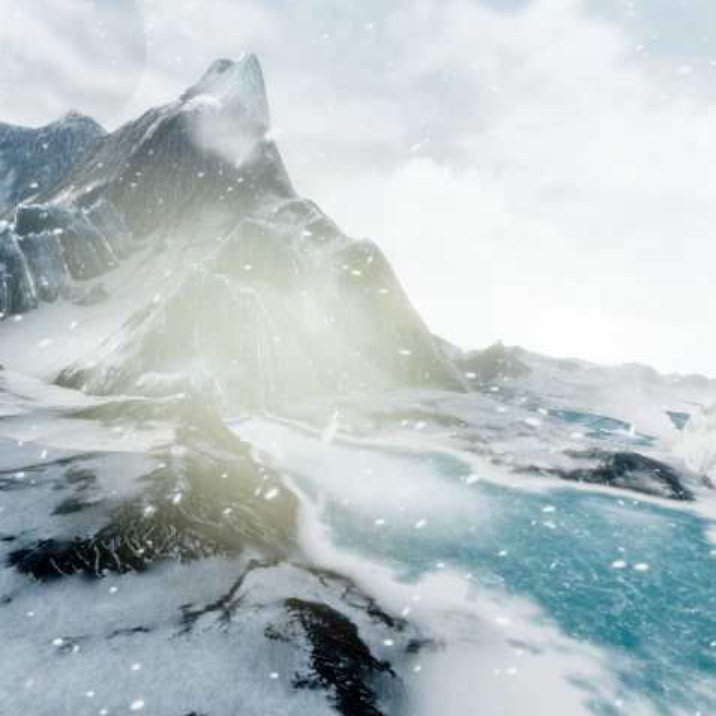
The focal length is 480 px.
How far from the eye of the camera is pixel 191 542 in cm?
780

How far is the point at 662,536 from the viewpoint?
11.5 metres

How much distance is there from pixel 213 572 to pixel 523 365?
41.5 metres

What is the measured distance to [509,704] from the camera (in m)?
5.72

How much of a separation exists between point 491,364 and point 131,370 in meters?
33.1

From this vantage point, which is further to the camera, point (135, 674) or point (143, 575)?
point (143, 575)

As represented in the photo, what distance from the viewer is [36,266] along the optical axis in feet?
95.6

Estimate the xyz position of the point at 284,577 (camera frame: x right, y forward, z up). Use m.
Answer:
(-1.05, 7.47, -3.15)

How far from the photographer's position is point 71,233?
108 feet

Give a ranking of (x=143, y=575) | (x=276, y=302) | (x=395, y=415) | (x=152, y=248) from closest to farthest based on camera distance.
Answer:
(x=143, y=575) → (x=395, y=415) → (x=276, y=302) → (x=152, y=248)

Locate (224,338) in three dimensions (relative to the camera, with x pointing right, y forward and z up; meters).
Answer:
(-6.21, 22.94, 1.03)

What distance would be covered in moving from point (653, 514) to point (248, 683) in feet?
39.3

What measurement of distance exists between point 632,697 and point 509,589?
2394 millimetres

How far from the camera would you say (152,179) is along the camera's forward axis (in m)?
41.5

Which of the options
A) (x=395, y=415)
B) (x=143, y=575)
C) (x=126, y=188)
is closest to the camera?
(x=143, y=575)

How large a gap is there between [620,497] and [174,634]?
12431 millimetres

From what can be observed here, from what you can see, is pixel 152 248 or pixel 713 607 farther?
pixel 152 248

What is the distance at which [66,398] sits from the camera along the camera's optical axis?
18369 mm

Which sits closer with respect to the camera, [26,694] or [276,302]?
[26,694]

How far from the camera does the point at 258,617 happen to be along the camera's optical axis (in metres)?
6.25

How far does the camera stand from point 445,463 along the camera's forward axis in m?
15.8

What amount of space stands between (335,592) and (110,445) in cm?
754

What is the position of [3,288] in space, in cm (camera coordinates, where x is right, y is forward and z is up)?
(-1833, 2578, 373)
